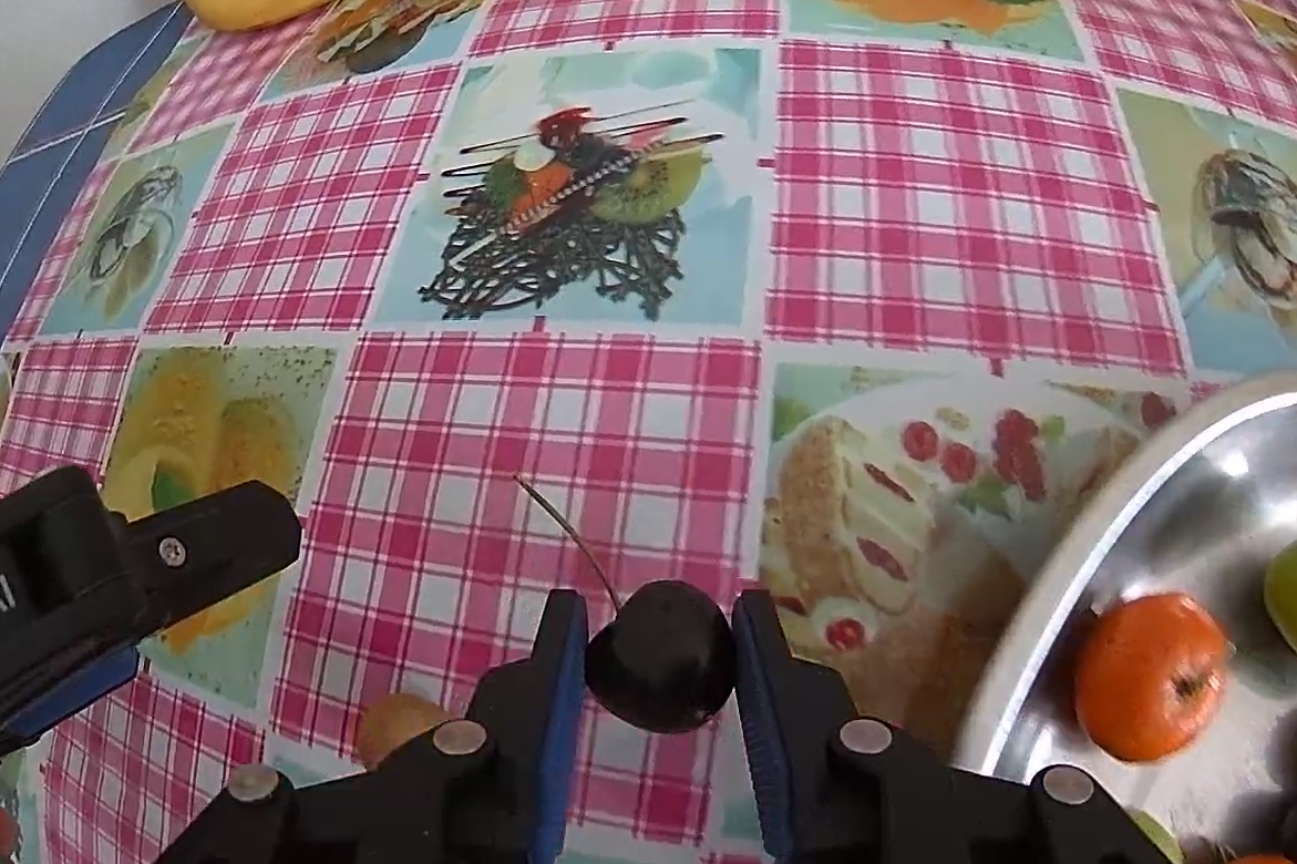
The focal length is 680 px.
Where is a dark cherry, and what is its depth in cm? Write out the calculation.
Pixel: (659, 655)
Edges: (614, 617), (723, 707)
Span in the image = √((723 − 614)² + (707 − 617)²) = 141 px
Physical span ≈ 2.5 cm
Distance from the camera = focal length × physical span / span in the image = 680 × 2.5 / 141 = 12.1 cm
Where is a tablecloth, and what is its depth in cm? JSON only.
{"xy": [544, 428], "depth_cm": 17.5}
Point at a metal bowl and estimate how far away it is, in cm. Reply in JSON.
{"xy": [1208, 472], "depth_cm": 11.7}
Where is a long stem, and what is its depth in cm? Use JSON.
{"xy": [569, 532], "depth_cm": 16.4}
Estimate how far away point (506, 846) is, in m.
0.064
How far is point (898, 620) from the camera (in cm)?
14.3
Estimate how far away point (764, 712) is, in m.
0.086
